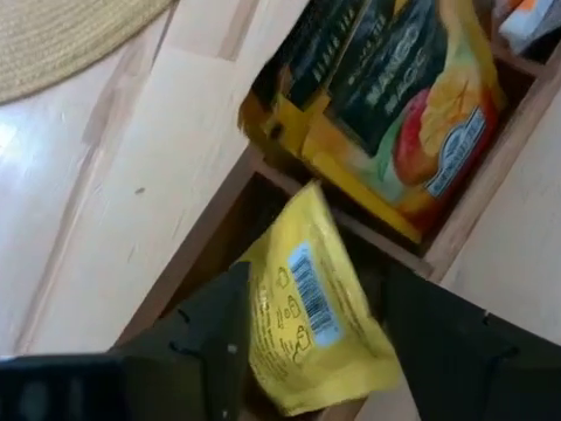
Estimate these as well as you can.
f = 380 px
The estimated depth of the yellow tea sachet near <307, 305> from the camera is 10.5 cm.
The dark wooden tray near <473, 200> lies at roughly 11.7 cm from the camera.
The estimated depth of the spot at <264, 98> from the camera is 10.2 cm.
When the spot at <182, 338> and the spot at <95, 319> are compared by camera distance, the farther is the spot at <95, 319>.
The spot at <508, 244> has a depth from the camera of 16.1 cm.
